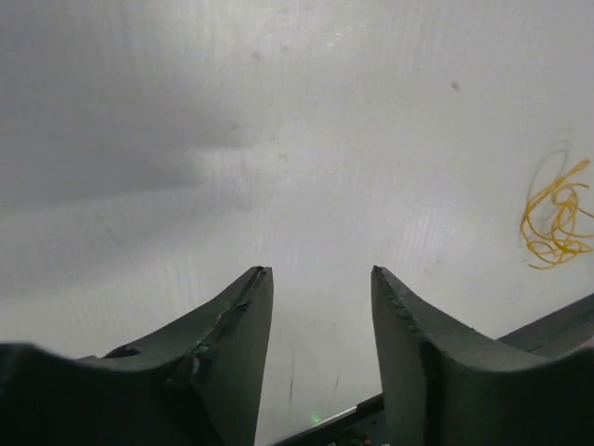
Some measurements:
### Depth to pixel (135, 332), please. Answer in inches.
It's about 8.8in away.

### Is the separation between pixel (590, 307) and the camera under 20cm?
No

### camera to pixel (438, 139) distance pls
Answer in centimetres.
The depth is 23.8cm.

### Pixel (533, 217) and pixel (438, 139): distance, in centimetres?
15.8cm

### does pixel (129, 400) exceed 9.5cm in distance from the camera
No

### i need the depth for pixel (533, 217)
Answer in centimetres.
Somewhere near 33.2cm.

